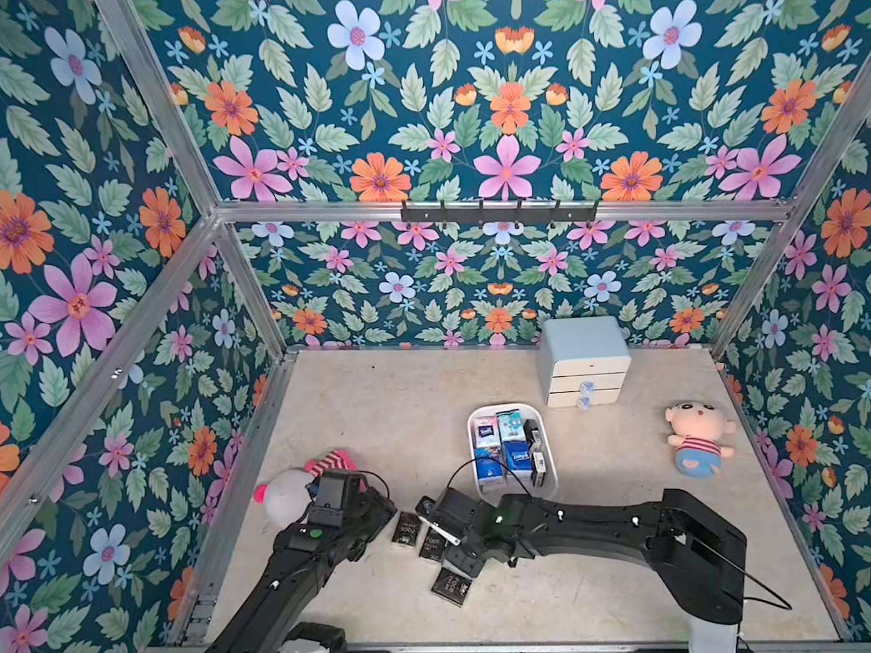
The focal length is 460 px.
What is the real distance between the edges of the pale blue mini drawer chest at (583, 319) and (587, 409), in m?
0.210
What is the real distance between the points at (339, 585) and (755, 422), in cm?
100.9
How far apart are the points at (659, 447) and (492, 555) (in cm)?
57.0
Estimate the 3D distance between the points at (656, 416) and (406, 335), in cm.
66.8
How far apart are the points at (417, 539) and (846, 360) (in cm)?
87.5
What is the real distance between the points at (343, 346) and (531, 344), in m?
0.516
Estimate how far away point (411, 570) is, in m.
0.869
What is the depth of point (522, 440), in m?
0.986
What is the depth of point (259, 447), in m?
1.064
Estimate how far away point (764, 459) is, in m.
1.071
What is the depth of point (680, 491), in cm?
50.3
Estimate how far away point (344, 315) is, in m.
1.183
